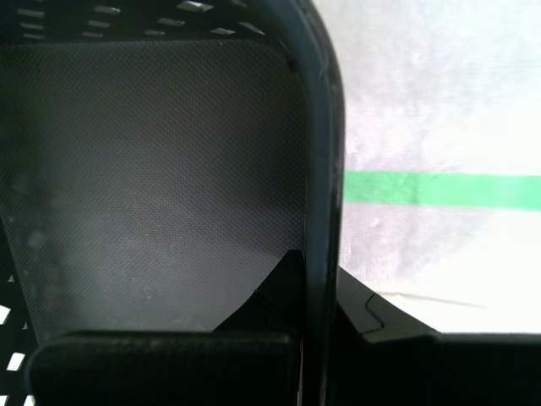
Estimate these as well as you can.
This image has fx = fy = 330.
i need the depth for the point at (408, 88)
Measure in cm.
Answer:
17.7
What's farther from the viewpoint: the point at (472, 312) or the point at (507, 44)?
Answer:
point at (472, 312)
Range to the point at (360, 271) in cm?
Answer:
20.6
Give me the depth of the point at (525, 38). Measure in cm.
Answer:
16.2
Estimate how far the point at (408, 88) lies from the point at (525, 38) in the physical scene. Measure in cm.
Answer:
5.7
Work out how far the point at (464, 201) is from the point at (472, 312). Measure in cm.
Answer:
6.9
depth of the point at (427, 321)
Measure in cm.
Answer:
20.4
